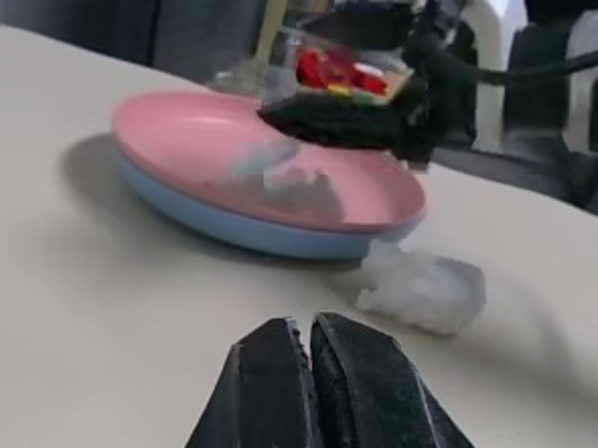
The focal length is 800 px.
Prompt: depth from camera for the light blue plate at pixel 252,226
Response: roughly 0.387 m

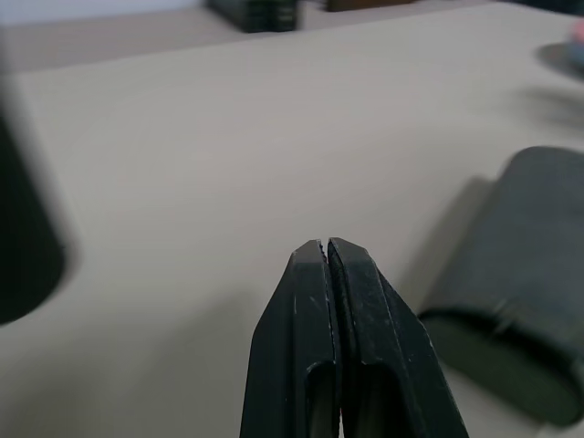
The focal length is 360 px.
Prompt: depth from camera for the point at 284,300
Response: roughly 0.070 m

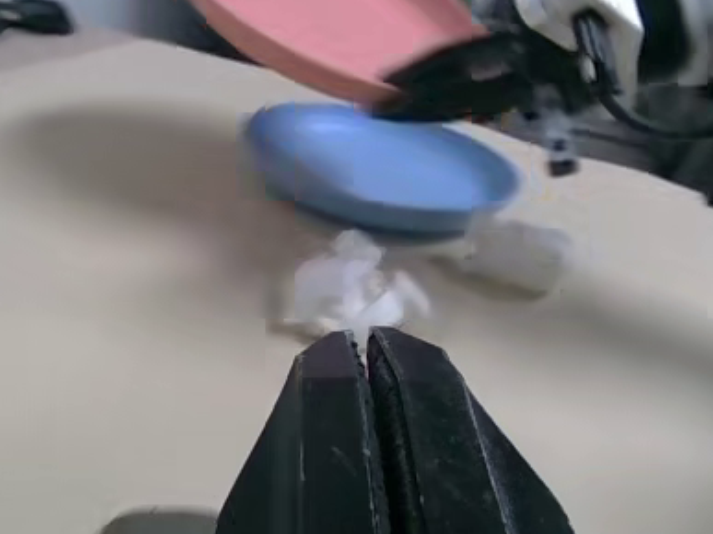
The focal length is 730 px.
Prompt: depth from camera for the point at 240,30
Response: roughly 0.336 m

